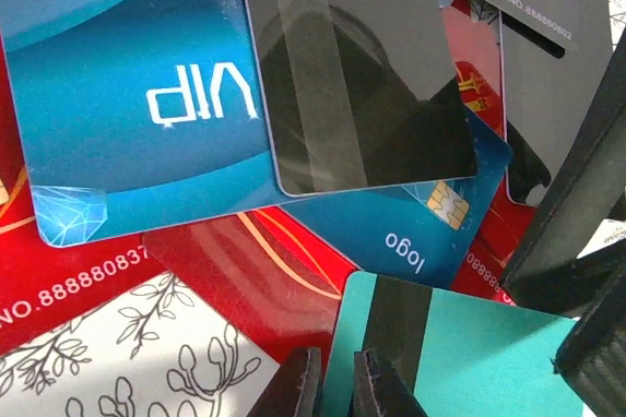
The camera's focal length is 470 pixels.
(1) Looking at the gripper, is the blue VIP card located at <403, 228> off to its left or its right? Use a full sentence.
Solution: To center on the blue VIP card located at <403, 228>, the arm must translate right.
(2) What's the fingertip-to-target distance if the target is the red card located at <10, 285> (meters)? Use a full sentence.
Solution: Right now, the red card located at <10, 285> is 0.062 meters from the gripper tips.
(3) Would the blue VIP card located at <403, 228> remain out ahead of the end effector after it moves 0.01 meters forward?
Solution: yes
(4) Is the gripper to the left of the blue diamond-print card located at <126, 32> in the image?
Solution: no
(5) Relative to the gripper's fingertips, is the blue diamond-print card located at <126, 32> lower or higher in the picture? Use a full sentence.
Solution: In the picture, the blue diamond-print card located at <126, 32> appears higher than the gripper's fingertips.
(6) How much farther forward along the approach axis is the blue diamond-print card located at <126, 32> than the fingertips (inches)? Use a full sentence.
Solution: The forward distance from the fingertips along the approach axis to the blue diamond-print card located at <126, 32> is 0.9 inches.
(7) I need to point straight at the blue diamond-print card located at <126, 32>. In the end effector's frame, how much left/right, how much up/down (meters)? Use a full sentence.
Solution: The sideways and vertical offset from the gripper's axis to the blue diamond-print card located at <126, 32> is 0.041 meters to the left and 0.063 meters up.
